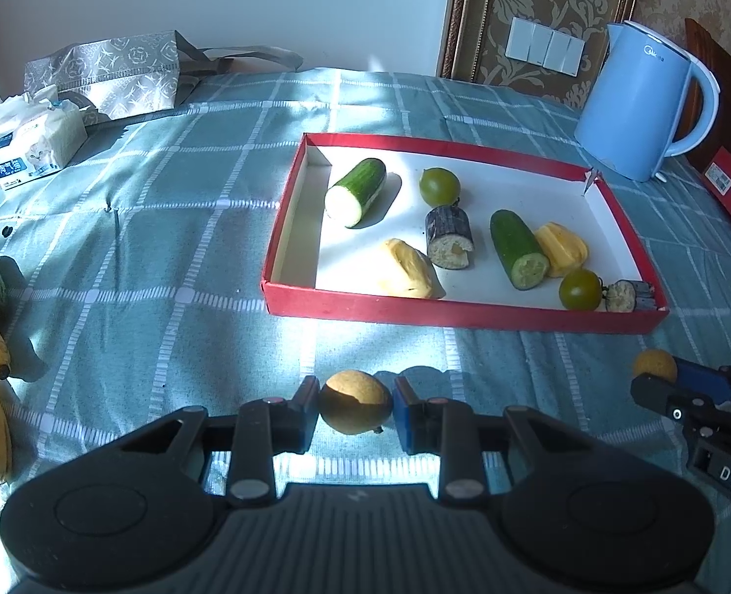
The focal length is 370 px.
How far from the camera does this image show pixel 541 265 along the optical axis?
0.25 m

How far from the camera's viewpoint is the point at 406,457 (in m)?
0.18

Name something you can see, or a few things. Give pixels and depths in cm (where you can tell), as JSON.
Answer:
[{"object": "red tray", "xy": [458, 317], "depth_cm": 22.5}, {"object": "tissue pack", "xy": [30, 135]}, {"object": "silver bag", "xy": [109, 76], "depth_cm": 35.4}, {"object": "blue kettle", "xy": [640, 96], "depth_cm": 34.6}, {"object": "round yellow-brown fruit", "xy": [355, 406], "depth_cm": 13.6}]

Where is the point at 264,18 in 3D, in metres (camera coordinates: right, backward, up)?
(-0.191, -0.534, 0.533)

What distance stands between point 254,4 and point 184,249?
0.58 m

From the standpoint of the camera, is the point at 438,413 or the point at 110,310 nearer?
the point at 438,413

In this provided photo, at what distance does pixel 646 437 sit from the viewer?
19.3 centimetres

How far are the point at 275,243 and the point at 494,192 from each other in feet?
0.72

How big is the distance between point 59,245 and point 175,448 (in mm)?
321

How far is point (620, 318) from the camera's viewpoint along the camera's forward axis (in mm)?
224

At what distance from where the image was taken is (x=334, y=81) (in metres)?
0.49

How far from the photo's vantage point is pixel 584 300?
23.5 centimetres

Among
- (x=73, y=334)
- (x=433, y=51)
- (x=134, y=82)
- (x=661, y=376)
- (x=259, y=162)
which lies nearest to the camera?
(x=661, y=376)

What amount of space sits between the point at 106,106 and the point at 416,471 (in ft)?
1.86

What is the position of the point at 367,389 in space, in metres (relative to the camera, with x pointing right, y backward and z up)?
(0.001, -0.140, -0.036)

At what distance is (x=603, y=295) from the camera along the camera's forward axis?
0.26 meters

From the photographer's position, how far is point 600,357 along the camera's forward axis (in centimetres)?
23.3

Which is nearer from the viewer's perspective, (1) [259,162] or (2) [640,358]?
(2) [640,358]
